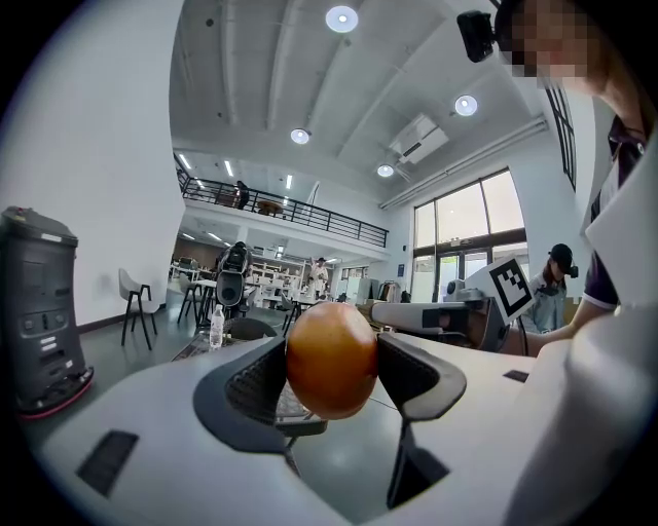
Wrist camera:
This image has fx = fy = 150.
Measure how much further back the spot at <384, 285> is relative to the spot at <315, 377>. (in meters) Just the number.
4.99
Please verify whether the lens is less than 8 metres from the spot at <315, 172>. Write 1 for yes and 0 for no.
1
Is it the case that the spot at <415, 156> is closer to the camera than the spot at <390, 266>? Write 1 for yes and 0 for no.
1
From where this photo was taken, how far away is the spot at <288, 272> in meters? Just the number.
4.61
